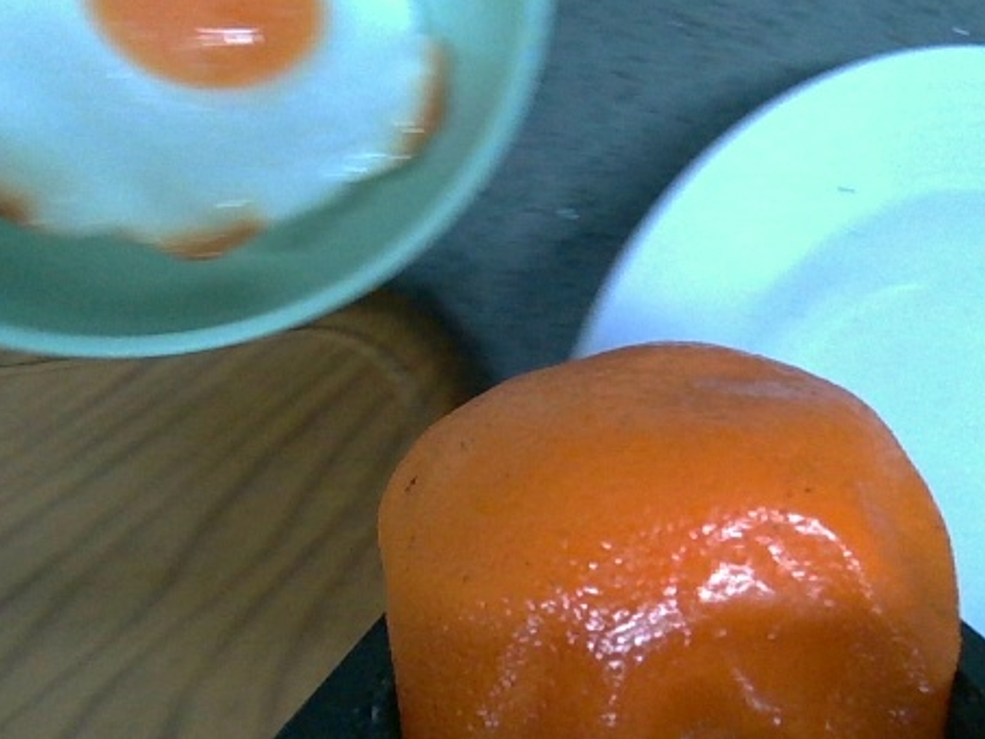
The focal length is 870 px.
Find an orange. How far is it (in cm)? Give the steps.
Position in the image: (668, 664)
Edge pixels: (398, 686), (956, 631)
Size in the image = sqrt((956 - 398)^2 + (686 - 631)^2) = 561 px
Actual size: about 5.2 cm
Distance = focal length * actual size / size in the image = 870 * 5.2 / 561 = 8.1 cm
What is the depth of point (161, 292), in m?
0.140
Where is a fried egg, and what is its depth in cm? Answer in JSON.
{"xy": [214, 51], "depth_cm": 15.6}
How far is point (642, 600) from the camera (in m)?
0.073
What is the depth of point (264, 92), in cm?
15.9
